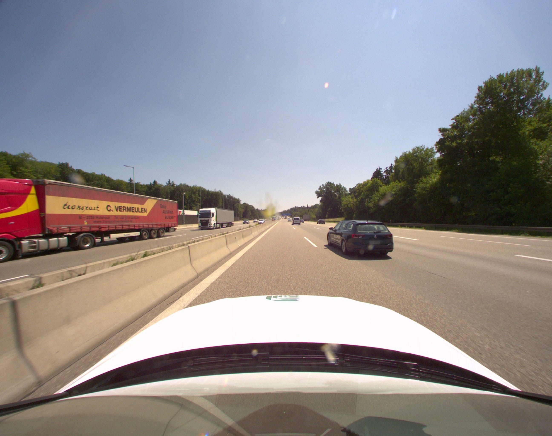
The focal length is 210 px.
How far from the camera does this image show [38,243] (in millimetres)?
10662

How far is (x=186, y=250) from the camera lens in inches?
209

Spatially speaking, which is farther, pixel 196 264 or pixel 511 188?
pixel 511 188

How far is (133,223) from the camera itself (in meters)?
17.3

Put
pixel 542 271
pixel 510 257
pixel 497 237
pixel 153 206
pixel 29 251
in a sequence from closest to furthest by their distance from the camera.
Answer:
pixel 542 271 → pixel 510 257 → pixel 29 251 → pixel 497 237 → pixel 153 206

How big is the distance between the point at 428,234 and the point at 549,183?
1393 centimetres

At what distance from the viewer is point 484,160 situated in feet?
95.4

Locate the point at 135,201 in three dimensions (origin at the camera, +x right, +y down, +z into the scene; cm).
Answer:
(-1235, -125, 1773)

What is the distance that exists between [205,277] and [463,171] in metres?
36.3

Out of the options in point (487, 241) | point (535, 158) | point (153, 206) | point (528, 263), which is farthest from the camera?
point (535, 158)

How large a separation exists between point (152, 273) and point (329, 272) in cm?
420

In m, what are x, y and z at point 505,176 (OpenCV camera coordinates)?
(23.98, -4.26, 21.94)

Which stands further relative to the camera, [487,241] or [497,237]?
[497,237]

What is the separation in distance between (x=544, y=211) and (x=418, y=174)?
2175 centimetres

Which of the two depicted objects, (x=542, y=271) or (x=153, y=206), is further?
(x=153, y=206)

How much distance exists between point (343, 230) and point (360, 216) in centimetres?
5879

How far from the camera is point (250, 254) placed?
8661 mm

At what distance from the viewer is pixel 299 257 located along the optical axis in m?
7.97

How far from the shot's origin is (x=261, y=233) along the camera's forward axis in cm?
2013

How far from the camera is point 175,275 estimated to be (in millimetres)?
4557

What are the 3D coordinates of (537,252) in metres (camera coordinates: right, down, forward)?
(10.60, 1.47, 8.49)

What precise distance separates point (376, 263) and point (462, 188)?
3024cm

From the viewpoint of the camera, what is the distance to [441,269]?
5903mm
